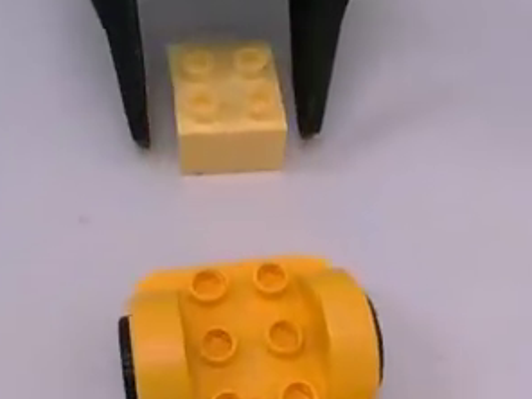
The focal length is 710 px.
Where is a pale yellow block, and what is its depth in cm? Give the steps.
Location: (225, 85)
Edge pixels: (225, 46), (232, 172)
Size in the image = sqrt((232 - 225)^2 + (172 - 46)^2) = 126 px
True size: about 3.9 cm
Distance from the camera = focal length * true size / size in the image = 710 * 3.9 / 126 = 22.0 cm
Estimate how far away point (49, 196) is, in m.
0.21
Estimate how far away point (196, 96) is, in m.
0.21
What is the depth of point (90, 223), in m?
0.21
